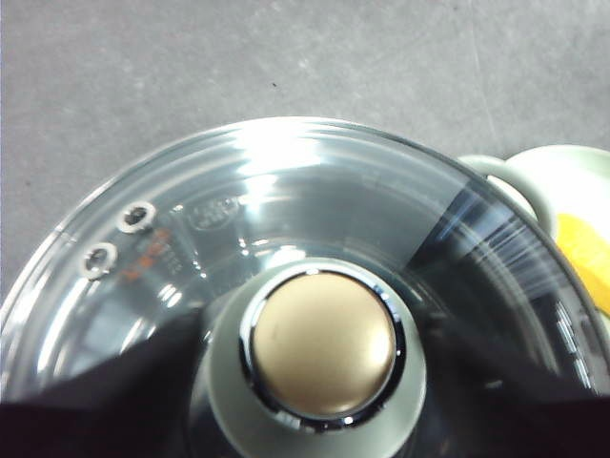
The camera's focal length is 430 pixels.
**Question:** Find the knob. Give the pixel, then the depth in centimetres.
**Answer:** (324, 348), 8.0 cm

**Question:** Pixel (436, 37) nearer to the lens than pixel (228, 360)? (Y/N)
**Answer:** N

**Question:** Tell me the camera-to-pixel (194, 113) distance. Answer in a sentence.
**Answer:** Along the camera's viewing axis, pixel (194, 113) is 40.0 cm out.

